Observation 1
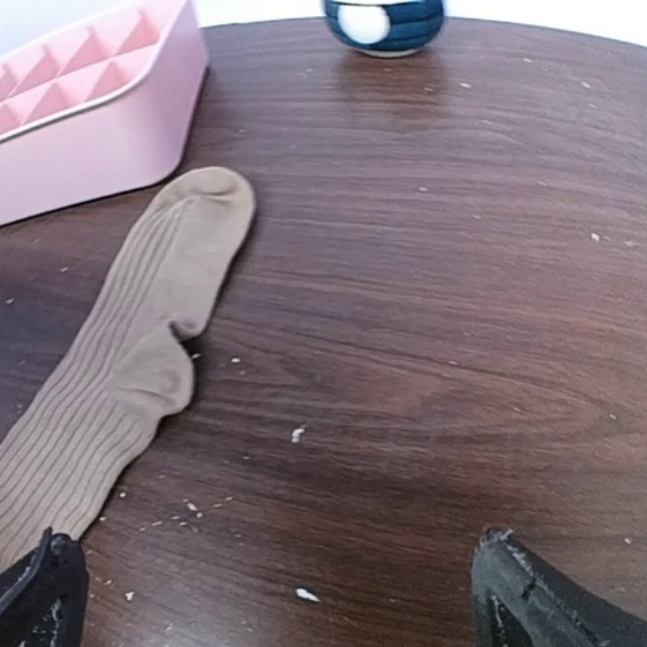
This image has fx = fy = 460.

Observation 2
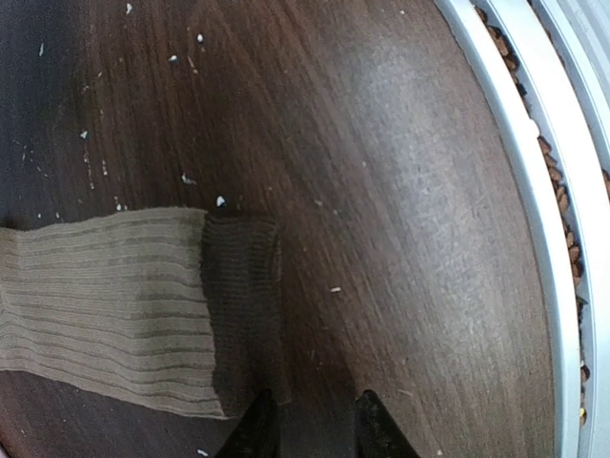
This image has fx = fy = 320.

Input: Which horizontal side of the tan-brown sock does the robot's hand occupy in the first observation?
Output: Right.
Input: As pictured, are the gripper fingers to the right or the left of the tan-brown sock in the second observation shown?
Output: Right.
